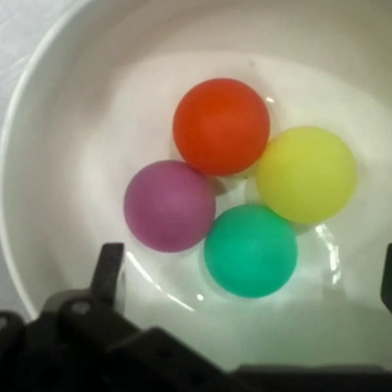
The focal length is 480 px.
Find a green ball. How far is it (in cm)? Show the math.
Pixel: (251, 250)
Edges: (209, 231), (293, 272)
Apparent span = √((293 − 209)² + (272 − 231)²) = 93 px
Actual span ≈ 3.7 cm
Distance = focal length × actual span ÷ apparent span = 480 × 3.7 ÷ 93 = 19.1 cm
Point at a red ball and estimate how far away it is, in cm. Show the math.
Pixel: (222, 126)
Edges: (221, 77), (221, 176)
Apparent span = 176 − 77 = 99 px
Actual span ≈ 3.9 cm
Distance = focal length × actual span ÷ apparent span = 480 × 3.9 ÷ 99 = 18.9 cm
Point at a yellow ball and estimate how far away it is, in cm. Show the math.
Pixel: (307, 175)
Edges: (281, 216), (332, 132)
Apparent span = √((332 − 281)² + (216 − 132)²) = 98 px
Actual span ≈ 3.8 cm
Distance = focal length × actual span ÷ apparent span = 480 × 3.8 ÷ 98 = 18.6 cm
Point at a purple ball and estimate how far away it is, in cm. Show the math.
Pixel: (169, 205)
Edges: (127, 185), (209, 226)
Apparent span = √((209 − 127)² + (226 − 185)²) = 92 px
Actual span ≈ 3.8 cm
Distance = focal length × actual span ÷ apparent span = 480 × 3.8 ÷ 92 = 19.8 cm
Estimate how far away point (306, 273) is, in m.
0.222
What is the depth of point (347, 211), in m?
0.209
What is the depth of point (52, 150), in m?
0.201
